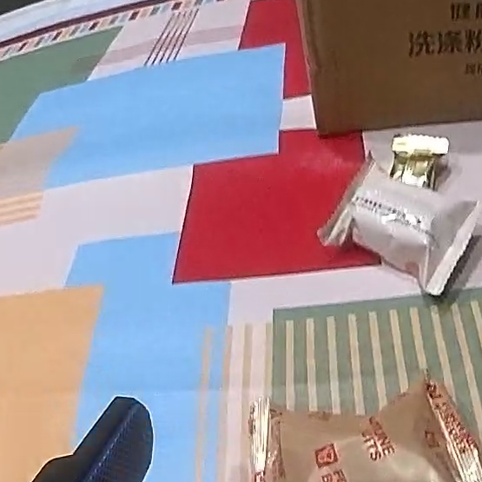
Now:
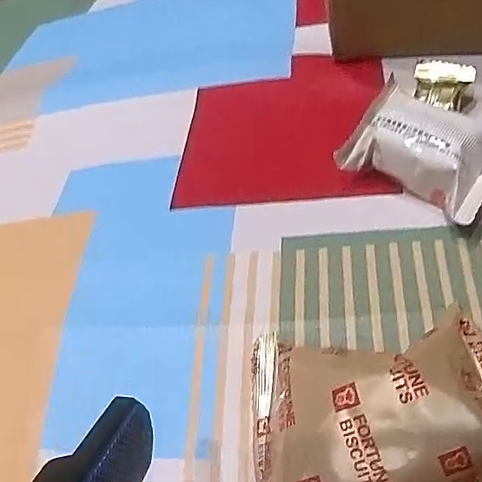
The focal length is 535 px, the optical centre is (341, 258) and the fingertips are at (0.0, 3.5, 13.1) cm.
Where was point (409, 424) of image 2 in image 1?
[380, 477]
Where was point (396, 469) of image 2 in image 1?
out of view
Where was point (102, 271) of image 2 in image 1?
[112, 341]
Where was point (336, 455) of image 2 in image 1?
out of view
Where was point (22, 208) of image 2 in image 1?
[35, 280]
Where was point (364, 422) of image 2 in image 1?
[342, 475]
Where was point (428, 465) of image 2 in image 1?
out of view
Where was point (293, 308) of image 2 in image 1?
[284, 374]
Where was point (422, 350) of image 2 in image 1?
[391, 413]
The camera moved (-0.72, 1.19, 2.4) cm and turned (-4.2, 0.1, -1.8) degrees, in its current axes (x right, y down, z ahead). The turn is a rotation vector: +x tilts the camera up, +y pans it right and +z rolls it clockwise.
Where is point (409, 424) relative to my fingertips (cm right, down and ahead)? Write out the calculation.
In image 1: (380, 477)
Lens distortion: large, but it has little effect on this depth
Without the rotation = (380, 477) rotated by (4.2, -0.1, 1.8) degrees = (372, 434)
Disparity in x = 372 - 409 = -37 px
Pixels from centre = 372 - 341 = 31 px
Depth = (focal length * move right - pixels from centre * move ahead) / disparity = (535 * (-0.72) - 31 * 2.4) / (-37) = (-385.2 - 74.4) / (-37) = -459.6 / (-37) = 12.4 cm
Right of the camera ≈ 1.6 cm
Down from the camera ≈ 4.0 cm
From the fingertips = (right, down, depth) - fingertips = (1.6, 4.0, 12.4) - (0.0, 3.5, 13.1) = (1.6, 0.5, -0.7) cm
Would closing now pinch that exact spot? yes
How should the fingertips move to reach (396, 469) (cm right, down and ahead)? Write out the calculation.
In image 1: out of view, so can't triangulate
Depth by eye ≈ 11.8 cm
Right of the camera ≈ 1.3 cm
Down from the camera ≈ 4.9 cm
From the fingertips = (right, down, depth) - fingertips = (1.3, 4.9, 11.8) - (0.0, 3.5, 13.1) = (1.3, 1.4, -1.3) cm
Would closing now pinch that exact spot? maybe
